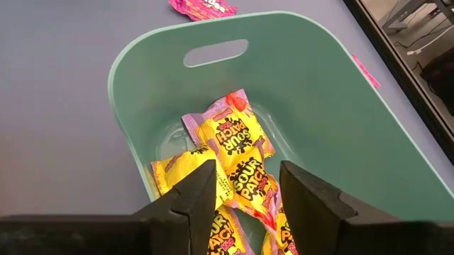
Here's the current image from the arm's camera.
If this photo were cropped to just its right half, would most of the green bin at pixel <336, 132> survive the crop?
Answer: yes
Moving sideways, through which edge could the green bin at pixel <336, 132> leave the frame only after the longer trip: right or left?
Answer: left
